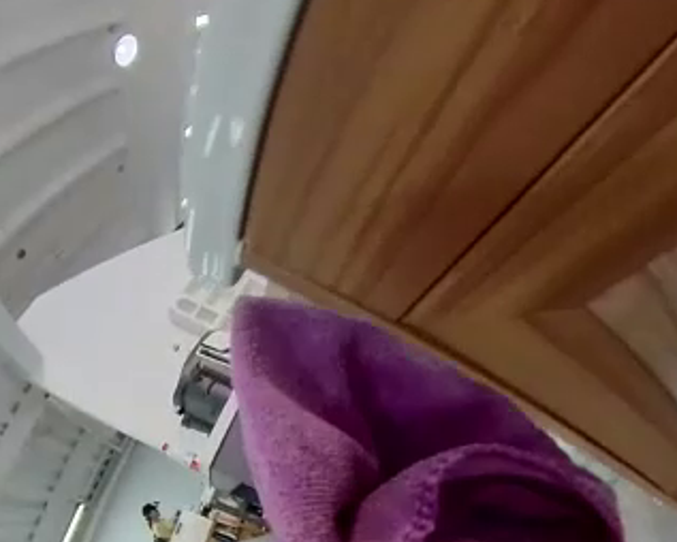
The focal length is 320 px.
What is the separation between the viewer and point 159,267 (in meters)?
4.297

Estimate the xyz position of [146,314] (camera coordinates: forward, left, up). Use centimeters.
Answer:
(353.7, 228.8, -41.1)

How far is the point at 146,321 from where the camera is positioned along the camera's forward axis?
345.6cm

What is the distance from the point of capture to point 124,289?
376.3cm

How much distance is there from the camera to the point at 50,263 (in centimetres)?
506.9

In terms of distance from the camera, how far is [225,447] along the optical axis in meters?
0.662

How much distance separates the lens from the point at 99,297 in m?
3.486

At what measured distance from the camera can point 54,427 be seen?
9.526 feet

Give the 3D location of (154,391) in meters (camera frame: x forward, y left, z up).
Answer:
(2.718, 1.799, -1.069)

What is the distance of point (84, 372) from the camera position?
252.0 centimetres

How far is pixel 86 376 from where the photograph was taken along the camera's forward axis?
2487 millimetres
